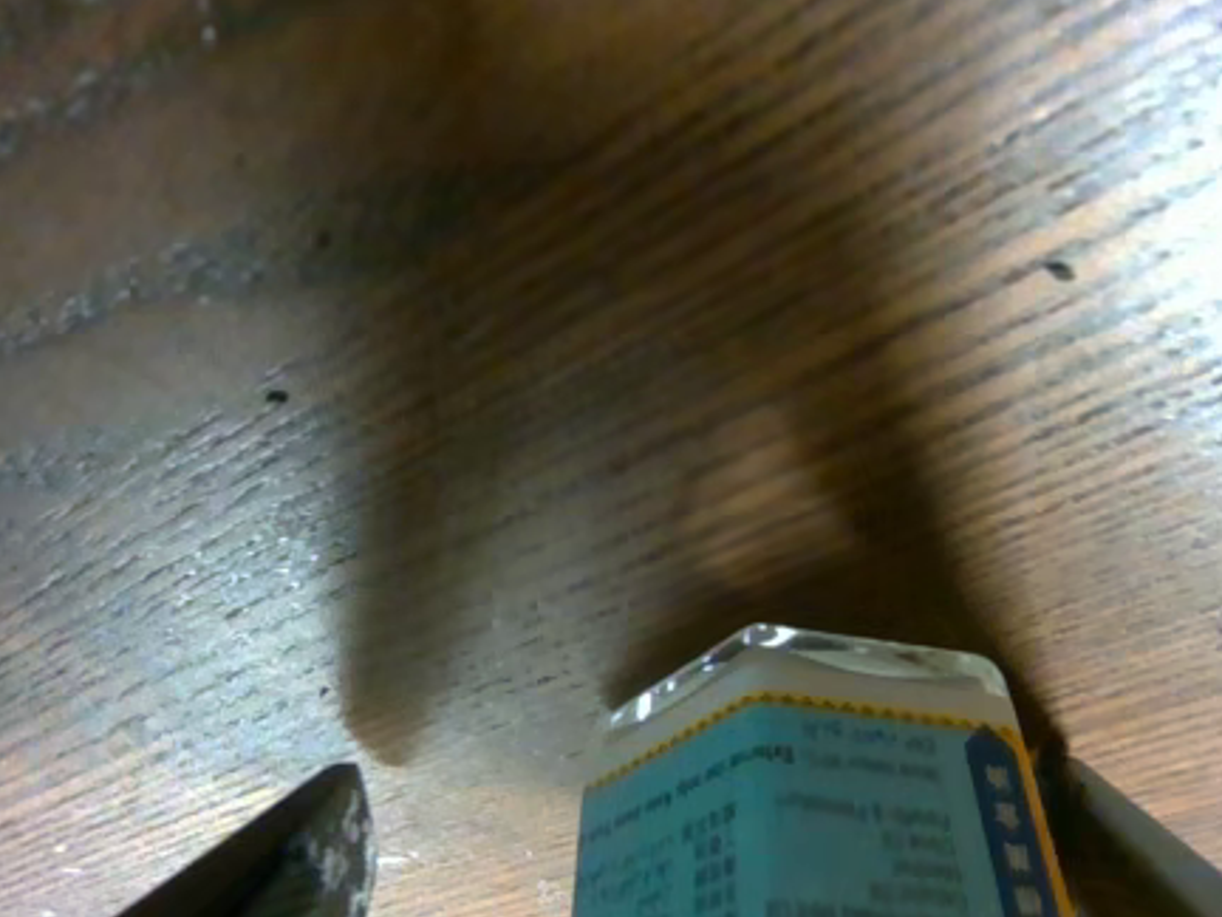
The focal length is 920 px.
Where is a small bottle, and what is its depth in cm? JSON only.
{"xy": [816, 844], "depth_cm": 6.5}
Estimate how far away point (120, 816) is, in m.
0.108
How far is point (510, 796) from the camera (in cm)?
10.3
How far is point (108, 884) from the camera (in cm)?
12.1
